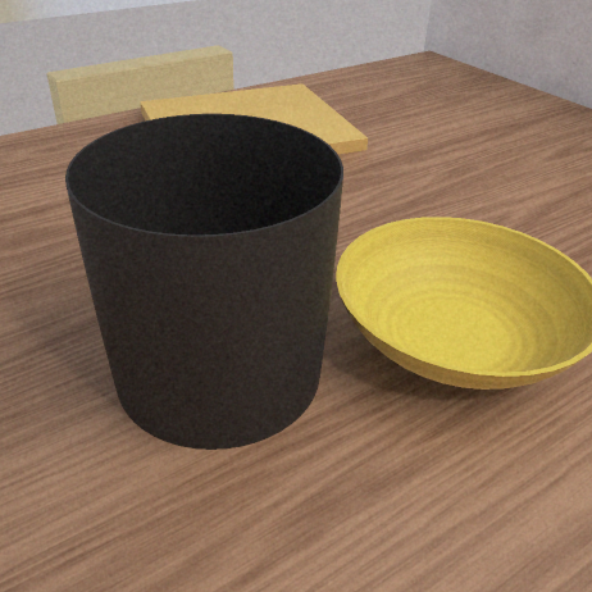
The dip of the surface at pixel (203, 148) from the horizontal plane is 89°.
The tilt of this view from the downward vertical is 53°.
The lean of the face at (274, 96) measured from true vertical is 90°.
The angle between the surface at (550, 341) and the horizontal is 40°.
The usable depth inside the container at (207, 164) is 5 in.
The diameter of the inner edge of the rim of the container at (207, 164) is 5 in.
